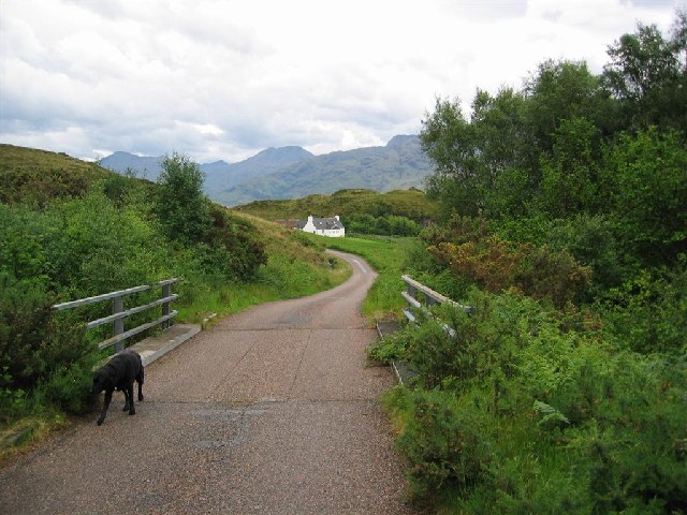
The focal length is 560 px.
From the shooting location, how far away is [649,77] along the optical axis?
90.6 ft

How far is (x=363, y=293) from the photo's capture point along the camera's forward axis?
29.7m

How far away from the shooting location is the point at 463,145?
39125 millimetres

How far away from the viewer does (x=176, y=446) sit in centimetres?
595

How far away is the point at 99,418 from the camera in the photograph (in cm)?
667

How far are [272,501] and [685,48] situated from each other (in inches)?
1246

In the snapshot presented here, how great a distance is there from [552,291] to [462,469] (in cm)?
885

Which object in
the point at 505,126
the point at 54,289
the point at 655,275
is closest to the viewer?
the point at 54,289

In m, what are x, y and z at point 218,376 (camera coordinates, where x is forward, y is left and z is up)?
(9.00, 2.03, -1.92)

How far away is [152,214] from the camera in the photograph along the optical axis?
70.0ft

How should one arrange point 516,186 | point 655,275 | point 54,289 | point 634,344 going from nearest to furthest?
point 634,344 < point 54,289 < point 655,275 < point 516,186

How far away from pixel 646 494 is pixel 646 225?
1608 cm

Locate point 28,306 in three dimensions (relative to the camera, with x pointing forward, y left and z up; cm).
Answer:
(670, 380, -59)

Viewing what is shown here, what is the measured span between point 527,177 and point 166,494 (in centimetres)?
2424

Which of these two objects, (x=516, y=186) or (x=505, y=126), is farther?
(x=505, y=126)

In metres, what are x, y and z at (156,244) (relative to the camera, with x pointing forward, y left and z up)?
(18.44, 6.22, 0.45)

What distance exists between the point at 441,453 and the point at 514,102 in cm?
3559

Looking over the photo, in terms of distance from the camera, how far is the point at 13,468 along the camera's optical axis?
5.36 m

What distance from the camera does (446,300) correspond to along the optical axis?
281 inches

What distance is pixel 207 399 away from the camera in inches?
304

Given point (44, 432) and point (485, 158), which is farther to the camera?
point (485, 158)

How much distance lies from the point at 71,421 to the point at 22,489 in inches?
69.5
